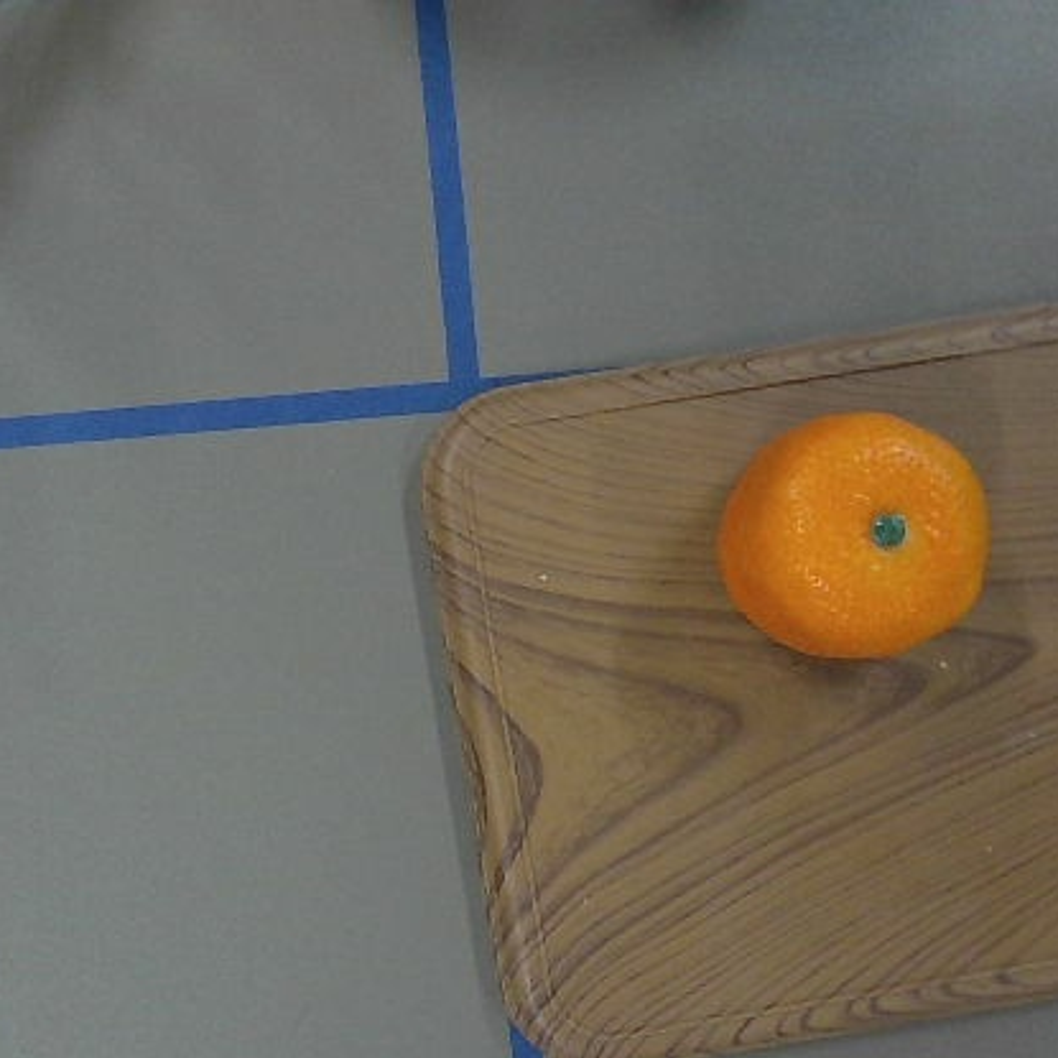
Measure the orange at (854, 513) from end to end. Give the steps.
True size ≈ 6.9 cm
Edge pixels: (854, 414), (854, 659)
Size in the image = 659 − 414 = 245 px
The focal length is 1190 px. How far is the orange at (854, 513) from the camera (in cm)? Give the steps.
Depth = focal length × true size ÷ size in the image = 1190 × 6.9 ÷ 245 = 33.5 cm
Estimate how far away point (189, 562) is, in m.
0.380
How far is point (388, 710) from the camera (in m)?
0.378
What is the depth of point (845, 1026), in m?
0.364
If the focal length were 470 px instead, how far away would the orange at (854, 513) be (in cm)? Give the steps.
Depth = focal length × true size ÷ size in the image = 470 × 6.9 ÷ 245 = 13.2 cm
